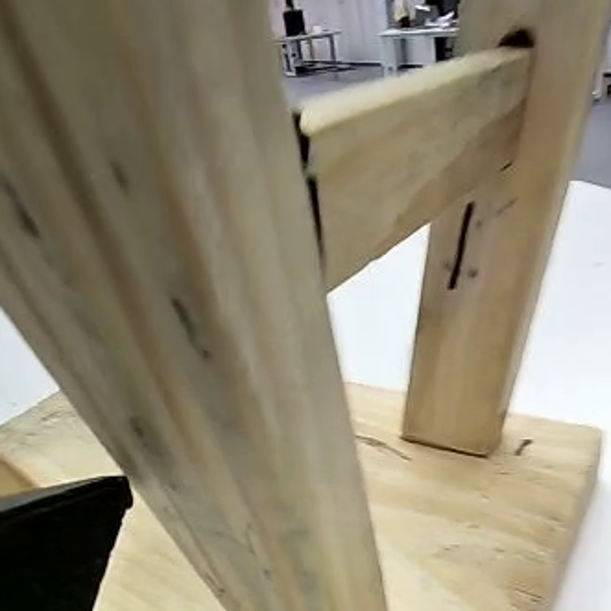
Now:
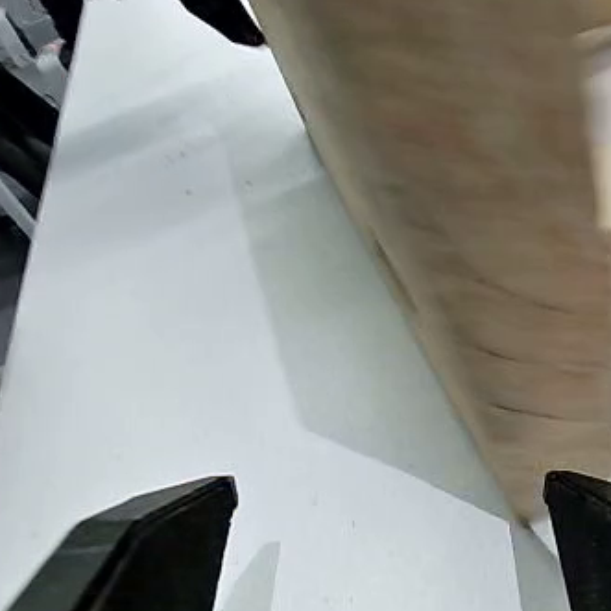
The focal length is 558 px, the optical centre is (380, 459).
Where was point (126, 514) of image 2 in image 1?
on the gripper
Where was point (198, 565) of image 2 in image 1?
on the gripper
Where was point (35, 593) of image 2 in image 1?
on the gripper
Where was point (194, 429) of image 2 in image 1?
out of view
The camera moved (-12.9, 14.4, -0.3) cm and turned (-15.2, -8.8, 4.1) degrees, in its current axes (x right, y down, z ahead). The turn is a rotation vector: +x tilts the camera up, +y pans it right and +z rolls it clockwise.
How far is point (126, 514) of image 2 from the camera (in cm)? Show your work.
Match in image 1: it moves with the camera, so can't triangulate
Depth ≈ 7.7 cm
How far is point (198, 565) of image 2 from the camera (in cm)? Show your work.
Match in image 1: it moves with the camera, so can't triangulate
Depth ≈ 8.7 cm
